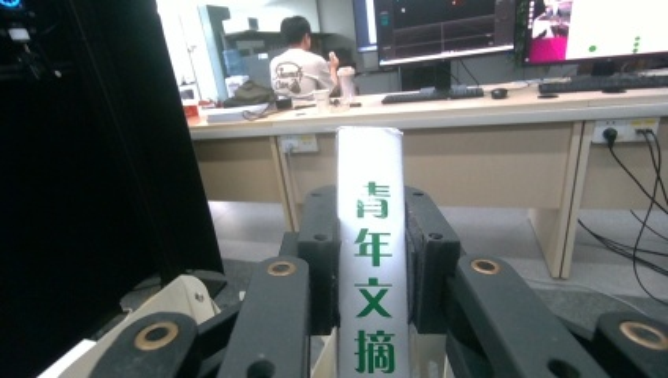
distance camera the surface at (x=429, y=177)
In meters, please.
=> 1.408
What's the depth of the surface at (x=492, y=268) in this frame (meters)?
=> 0.071
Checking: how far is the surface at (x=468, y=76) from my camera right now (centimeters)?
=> 174.3
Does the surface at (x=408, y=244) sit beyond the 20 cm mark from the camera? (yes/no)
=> no
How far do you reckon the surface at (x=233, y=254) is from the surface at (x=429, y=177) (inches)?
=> 45.1
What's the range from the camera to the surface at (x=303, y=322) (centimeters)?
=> 5.6
